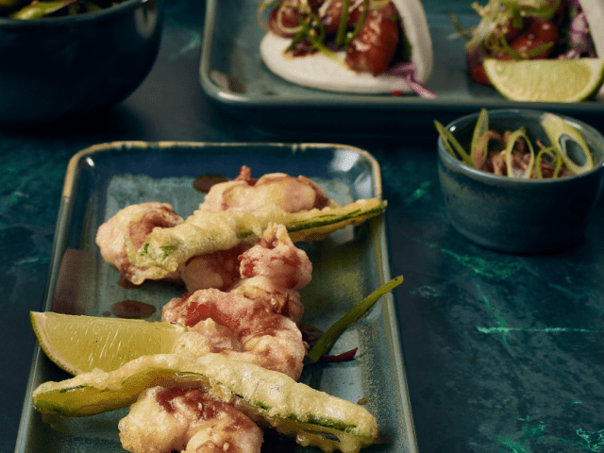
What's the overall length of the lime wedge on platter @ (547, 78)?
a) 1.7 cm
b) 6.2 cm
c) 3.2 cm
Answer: b) 6.2 cm
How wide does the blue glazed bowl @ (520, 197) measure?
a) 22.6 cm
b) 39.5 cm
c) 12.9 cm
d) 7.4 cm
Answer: d) 7.4 cm
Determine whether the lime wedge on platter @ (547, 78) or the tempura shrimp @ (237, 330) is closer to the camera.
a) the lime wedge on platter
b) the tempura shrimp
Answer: b) the tempura shrimp
